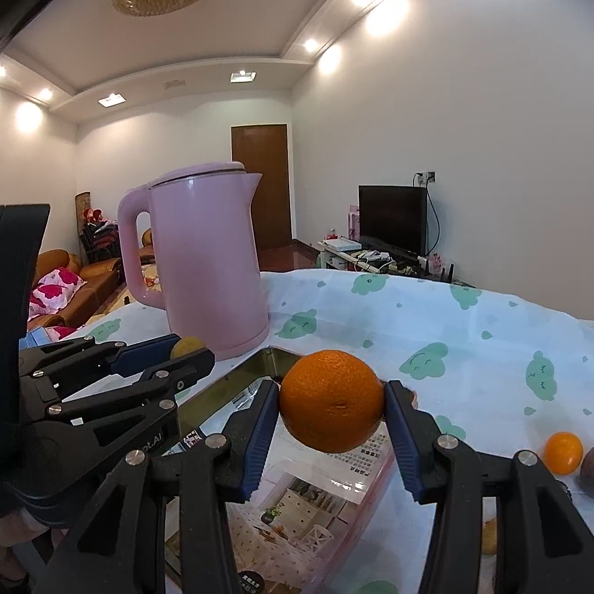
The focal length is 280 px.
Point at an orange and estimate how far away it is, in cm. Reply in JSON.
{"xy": [331, 395], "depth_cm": 10.2}
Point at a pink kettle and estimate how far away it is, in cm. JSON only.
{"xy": [210, 295], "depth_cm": 29.5}
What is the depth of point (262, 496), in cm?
16.3
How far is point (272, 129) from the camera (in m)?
3.560
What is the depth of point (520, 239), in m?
1.108
